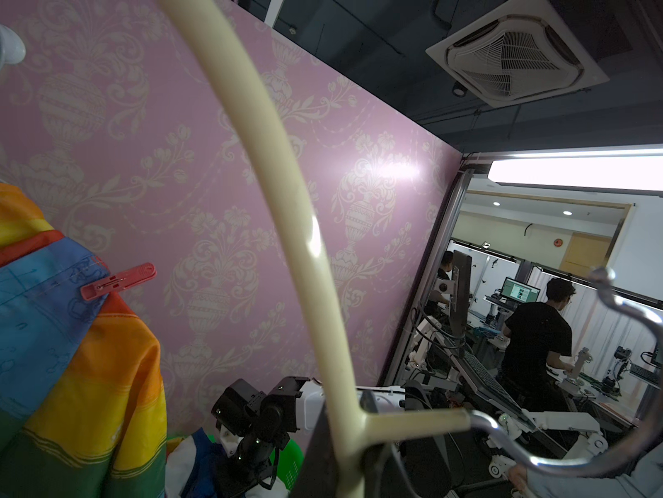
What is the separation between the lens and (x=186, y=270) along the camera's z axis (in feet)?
1.926

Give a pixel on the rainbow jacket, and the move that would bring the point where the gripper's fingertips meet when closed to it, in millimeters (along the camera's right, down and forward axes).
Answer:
(42, 367), offset (-244, 42, 153)

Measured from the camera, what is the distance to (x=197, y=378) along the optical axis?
64.5 cm

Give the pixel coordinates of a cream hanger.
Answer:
[290,223]

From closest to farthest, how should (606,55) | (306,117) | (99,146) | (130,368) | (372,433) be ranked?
(372,433)
(130,368)
(99,146)
(306,117)
(606,55)

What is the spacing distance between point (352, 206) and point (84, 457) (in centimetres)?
57.1

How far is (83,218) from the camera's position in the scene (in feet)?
1.669

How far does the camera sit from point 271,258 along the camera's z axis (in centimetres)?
64.6

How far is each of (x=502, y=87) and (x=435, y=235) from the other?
2243 mm

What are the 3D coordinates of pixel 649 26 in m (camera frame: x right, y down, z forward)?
(1.952, -1.275, 1.551)

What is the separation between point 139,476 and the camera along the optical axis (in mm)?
278

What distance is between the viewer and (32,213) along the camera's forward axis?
9.63 inches

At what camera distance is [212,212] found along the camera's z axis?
0.580 meters

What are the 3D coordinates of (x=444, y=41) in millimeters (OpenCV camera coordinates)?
(881, -1496, 2070)

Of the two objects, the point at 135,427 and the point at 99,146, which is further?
the point at 99,146

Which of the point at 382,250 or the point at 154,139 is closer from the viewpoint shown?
the point at 154,139

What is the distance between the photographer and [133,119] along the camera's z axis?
0.502 metres

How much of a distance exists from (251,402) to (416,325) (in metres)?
0.494

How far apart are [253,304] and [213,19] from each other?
644mm

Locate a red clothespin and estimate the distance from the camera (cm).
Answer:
[117,281], 26.8 cm
